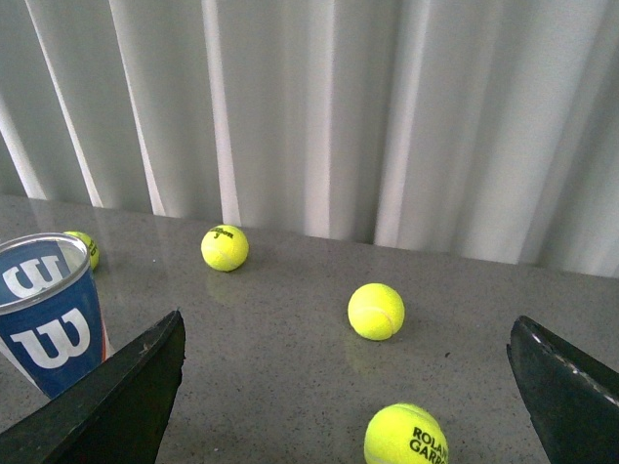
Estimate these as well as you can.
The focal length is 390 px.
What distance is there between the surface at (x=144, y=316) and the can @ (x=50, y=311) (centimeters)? Looks like 29.4cm.
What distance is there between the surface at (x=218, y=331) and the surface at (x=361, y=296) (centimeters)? Looks like 18.4cm.
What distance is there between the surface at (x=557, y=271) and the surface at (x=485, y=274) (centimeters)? Looks like 12.6cm.
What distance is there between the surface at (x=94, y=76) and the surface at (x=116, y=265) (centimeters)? Looks like 31.3cm.
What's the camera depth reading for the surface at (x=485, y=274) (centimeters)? The depth is 60.8cm.
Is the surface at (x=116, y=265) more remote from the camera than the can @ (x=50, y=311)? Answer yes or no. Yes
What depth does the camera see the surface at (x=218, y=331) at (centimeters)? Its depth is about 48.4cm.
